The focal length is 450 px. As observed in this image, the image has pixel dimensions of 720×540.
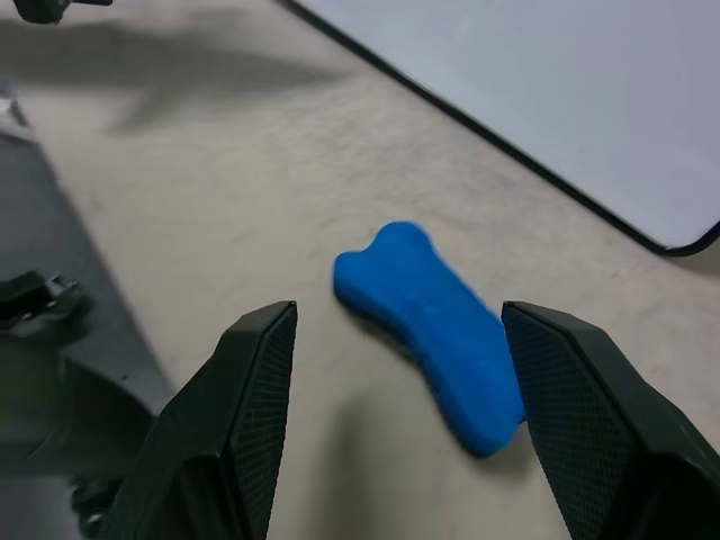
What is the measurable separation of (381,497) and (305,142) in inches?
5.60

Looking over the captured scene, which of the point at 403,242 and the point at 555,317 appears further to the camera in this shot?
the point at 403,242

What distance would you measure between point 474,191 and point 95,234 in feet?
0.484

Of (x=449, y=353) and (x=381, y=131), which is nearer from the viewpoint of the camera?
(x=449, y=353)

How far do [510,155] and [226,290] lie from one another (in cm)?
14.4

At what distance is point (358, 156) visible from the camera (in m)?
0.193

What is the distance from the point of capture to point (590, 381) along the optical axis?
0.221ft

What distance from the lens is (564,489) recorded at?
7.7 cm

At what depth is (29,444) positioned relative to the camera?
1.032 feet

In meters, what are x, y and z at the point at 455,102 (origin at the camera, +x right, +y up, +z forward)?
(0.050, 0.083, 0.220)

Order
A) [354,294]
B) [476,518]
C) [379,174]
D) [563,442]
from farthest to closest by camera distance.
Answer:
[379,174] → [354,294] → [476,518] → [563,442]

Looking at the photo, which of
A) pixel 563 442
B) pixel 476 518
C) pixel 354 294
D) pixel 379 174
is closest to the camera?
pixel 563 442

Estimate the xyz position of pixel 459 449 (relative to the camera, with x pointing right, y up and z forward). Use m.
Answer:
(0.030, -0.051, 0.125)

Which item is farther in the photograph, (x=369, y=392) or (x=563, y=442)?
(x=369, y=392)

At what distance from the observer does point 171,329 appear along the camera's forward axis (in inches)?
5.31

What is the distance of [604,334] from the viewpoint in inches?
3.04

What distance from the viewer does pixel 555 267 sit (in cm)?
17.2

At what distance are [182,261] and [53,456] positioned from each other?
30.1 centimetres

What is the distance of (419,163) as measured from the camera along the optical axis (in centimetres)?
19.6

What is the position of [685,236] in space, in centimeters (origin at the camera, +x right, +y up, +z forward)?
(13.5, 1.3, 17.8)

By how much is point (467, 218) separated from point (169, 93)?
0.144 m

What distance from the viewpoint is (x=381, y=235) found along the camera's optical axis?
0.156 m

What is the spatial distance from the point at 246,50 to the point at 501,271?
170 millimetres
